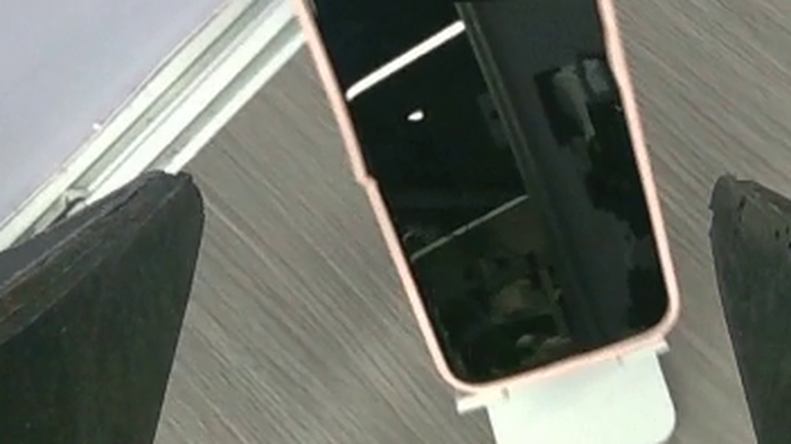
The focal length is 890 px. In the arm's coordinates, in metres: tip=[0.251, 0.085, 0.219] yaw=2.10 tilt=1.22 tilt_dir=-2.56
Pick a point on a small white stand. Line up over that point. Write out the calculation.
Small white stand: pixel (584, 415)
Spot straight below the gripper: (510, 286)
Gap right in the picture ~ 0.017 m
Gap up in the picture ~ -0.036 m
Picture right, in the arm's axes = (cos(yaw), sin(yaw)) = (cos(2.10), sin(2.10)) = (-0.505, 0.863)
Picture up, in the arm's axes = (-sin(yaw), cos(yaw)) = (-0.863, -0.505)
Move = gap right * picture right + gap up * picture up = 0.017 * (-0.505, 0.863) + (-0.036) * (-0.863, -0.505) = (0.022, 0.033) m
Goal = tip + move = (0.251, 0.085) + (0.022, 0.033) = (0.273, 0.118) m
Length of the move = sqrt(0.022**2 + 0.033**2) = 0.040 m
Already lined up (within 0.02 m)? 0.040 >= 0.02, so no
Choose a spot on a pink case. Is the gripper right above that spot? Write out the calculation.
Pink case: pixel (487, 127)
Spot straight below the gripper: (510, 286)
Gap right in the picture ~ -0.002 m
Gap up in the picture ~ 0.036 m
Picture right, in the arm's axes = (cos(yaw), sin(yaw)) = (cos(2.10), sin(2.10)) = (-0.505, 0.863)
Picture up, in the arm's axes = (-sin(yaw), cos(yaw)) = (-0.863, -0.505)
Move = gap right * picture right + gap up * picture up = -0.002 * (-0.505, 0.863) + 0.036 * (-0.863, -0.505) = (-0.030, -0.020) m
Goal = tip + move = (0.251, 0.085) + (-0.030, -0.020) = (0.221, 0.065) m
Length of the move = sqrt((-0.030)**2 + (-0.020)**2) = 0.036 m
Lined up (within 0.02 m)? 0.036 >= 0.02, so no
